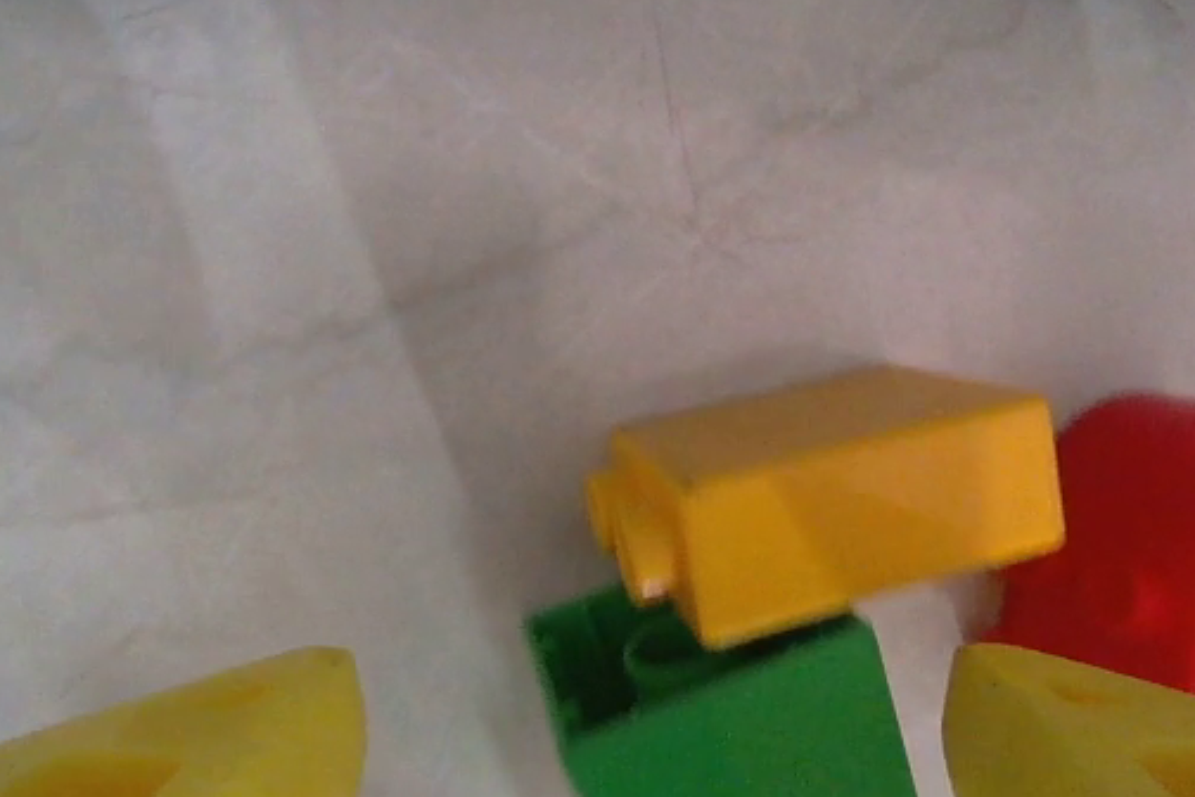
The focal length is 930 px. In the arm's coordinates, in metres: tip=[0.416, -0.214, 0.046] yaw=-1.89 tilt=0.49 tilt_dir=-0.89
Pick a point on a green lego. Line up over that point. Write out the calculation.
Green lego: pixel (745, 767)
Spot straight below the gripper: (653, 697)
Offset right in the picture ≈ 0.007 m
Offset up in the picture ≈ -0.004 m
Picture right, in the arm's axes = (cos(yaw), sin(yaw)) = (cos(-1.89), sin(-1.89)) = (-0.314, -0.949)
Picture up, in the arm's axes = (-sin(yaw), cos(yaw)) = (0.949, -0.314)
Move = offset right · picture right + offset up · picture up = 0.007 · (-0.314, -0.949) + (-0.004) · (0.949, -0.314) = (-0.006, -0.005) m
Goal = tip + move = (0.416, -0.214) + (-0.006, -0.005) = (0.410, -0.219) m
Distance to move = √((-0.006)² + (-0.005)²) = 0.008 m
Lined up already (within 0.02 m)? 0.008 < 0.02, so yes
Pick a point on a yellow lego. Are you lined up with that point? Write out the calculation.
Yellow lego: pixel (767, 508)
Spot straight below the gripper: (653, 697)
Offset right in the picture ≈ 0.008 m
Offset up in the picture ≈ 0.021 m
Picture right, in the arm's axes = (cos(yaw), sin(yaw)) = (cos(-1.89), sin(-1.89)) = (-0.314, -0.949)
Picture up, in the arm's axes = (-sin(yaw), cos(yaw)) = (0.949, -0.314)
Move = offset right · picture right + offset up · picture up = 0.008 · (-0.314, -0.949) + 0.021 · (0.949, -0.314) = (0.017, -0.014) m
Goal = tip + move = (0.416, -0.214) + (0.017, -0.014) = (0.433, -0.228) m
Distance to move = √(0.017² + (-0.014)²) = 0.022 m
Lined up (within 0.02 m)? 0.022 ≥ 0.02, so no
